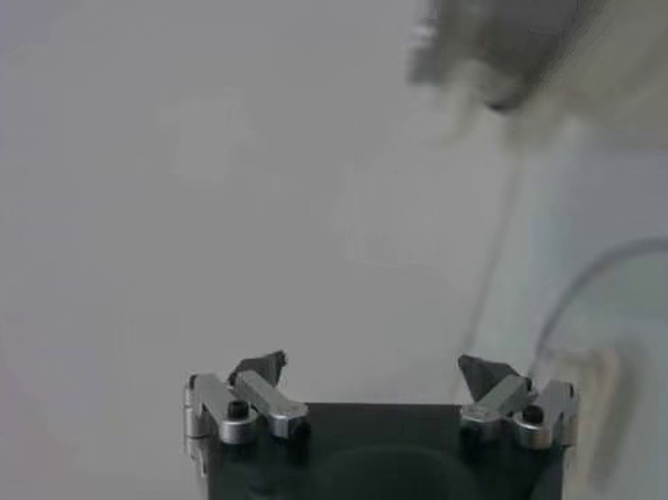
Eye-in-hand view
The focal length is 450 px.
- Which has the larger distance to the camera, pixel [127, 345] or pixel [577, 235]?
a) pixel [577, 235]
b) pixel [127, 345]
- b) pixel [127, 345]
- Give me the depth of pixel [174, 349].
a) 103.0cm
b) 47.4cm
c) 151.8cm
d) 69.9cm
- d) 69.9cm
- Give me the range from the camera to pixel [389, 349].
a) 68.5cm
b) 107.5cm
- a) 68.5cm
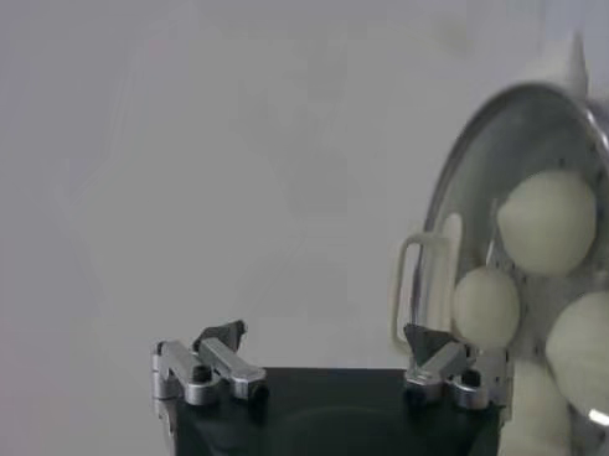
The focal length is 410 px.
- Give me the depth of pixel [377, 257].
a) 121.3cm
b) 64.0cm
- b) 64.0cm
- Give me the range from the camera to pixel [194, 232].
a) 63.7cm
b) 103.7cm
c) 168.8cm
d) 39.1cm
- a) 63.7cm
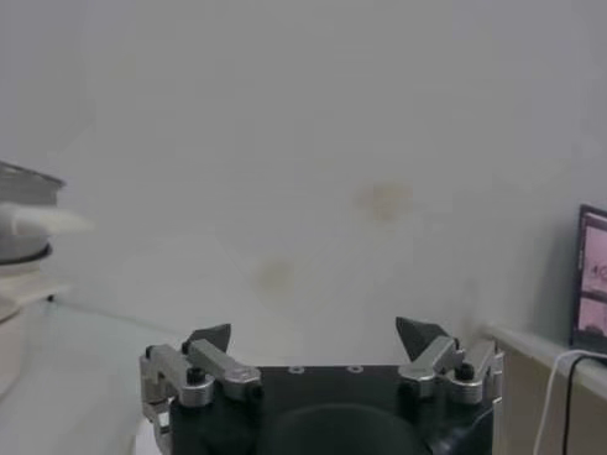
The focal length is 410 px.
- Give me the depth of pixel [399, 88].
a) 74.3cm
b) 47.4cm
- a) 74.3cm
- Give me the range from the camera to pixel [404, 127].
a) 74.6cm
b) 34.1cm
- a) 74.6cm
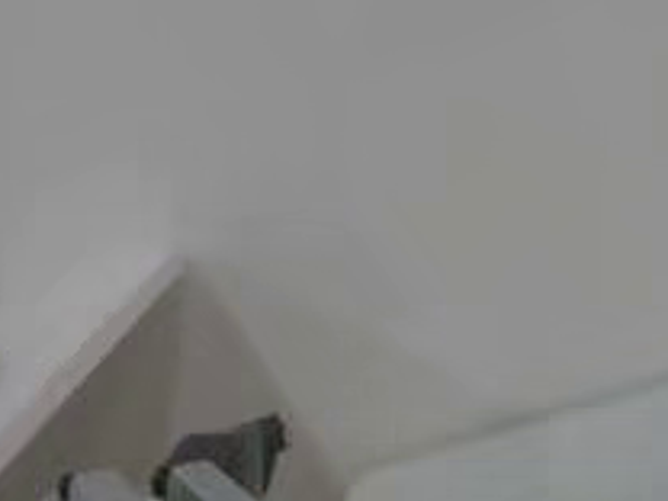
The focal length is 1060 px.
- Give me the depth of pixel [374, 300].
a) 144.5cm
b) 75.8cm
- b) 75.8cm
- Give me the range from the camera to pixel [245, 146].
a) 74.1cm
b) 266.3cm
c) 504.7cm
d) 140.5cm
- a) 74.1cm
